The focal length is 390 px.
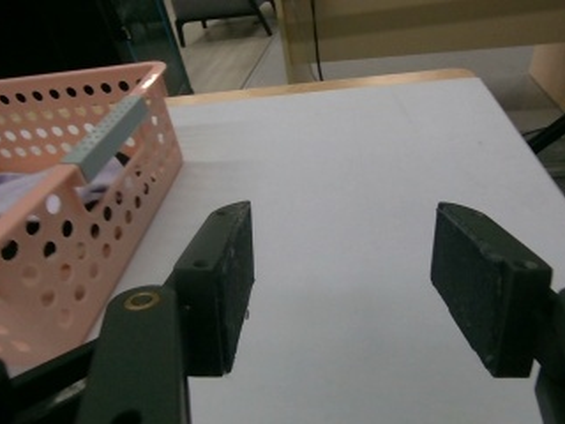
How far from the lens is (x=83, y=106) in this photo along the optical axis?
32.4cm

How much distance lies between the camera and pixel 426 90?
1.211ft

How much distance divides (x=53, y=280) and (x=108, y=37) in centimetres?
144.3

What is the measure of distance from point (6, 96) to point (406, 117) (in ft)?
1.102

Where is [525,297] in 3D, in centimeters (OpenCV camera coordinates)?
(4.4, 1.6, 6.6)

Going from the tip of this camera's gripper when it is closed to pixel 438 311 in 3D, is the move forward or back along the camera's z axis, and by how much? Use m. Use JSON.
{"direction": "forward", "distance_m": 0.072}

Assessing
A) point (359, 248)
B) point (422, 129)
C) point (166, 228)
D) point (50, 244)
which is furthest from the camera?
point (422, 129)

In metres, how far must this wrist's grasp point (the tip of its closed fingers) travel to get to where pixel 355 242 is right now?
0.122

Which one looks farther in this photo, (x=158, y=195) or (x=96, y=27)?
(x=96, y=27)

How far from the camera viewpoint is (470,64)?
2.045 metres

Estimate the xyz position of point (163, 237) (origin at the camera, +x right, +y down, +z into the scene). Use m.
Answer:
(-0.080, 0.017, 0.267)

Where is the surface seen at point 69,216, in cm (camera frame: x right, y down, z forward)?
(-10.4, 0.2, 19.6)

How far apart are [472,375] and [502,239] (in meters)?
0.109

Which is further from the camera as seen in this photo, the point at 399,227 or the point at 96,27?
the point at 96,27

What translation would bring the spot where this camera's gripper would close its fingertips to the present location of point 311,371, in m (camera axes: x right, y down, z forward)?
(-0.005, 0.066, 0.062)

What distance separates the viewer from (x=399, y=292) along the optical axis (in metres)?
0.196

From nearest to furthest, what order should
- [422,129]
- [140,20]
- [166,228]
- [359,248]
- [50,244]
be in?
[50,244], [359,248], [166,228], [422,129], [140,20]

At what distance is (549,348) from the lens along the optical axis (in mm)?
63

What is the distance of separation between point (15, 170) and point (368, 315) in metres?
0.352

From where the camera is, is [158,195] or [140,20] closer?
[158,195]

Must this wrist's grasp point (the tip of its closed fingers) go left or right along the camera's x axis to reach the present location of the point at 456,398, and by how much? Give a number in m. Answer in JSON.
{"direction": "right", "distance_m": 0.054}

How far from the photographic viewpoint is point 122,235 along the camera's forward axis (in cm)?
24.5

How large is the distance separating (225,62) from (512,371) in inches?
113.32

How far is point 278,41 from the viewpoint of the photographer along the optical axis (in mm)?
2861

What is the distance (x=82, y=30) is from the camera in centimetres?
133.4

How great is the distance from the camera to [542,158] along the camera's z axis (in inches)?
50.73

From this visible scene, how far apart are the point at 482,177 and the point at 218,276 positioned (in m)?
0.239
